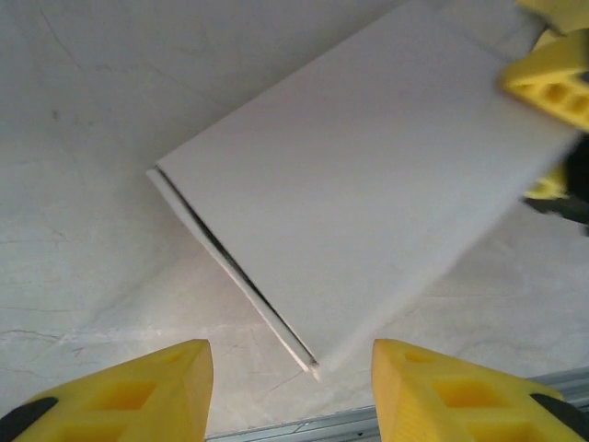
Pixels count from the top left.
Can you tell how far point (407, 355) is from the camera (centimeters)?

7.9 cm, roughly.

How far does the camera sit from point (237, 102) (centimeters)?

I'd estimate 22.2 cm.

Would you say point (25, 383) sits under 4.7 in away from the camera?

No.

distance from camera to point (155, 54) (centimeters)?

20.1 cm or so.

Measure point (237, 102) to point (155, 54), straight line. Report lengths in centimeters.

Around 5.2 cm.

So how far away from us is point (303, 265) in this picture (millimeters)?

That's 154 mm.

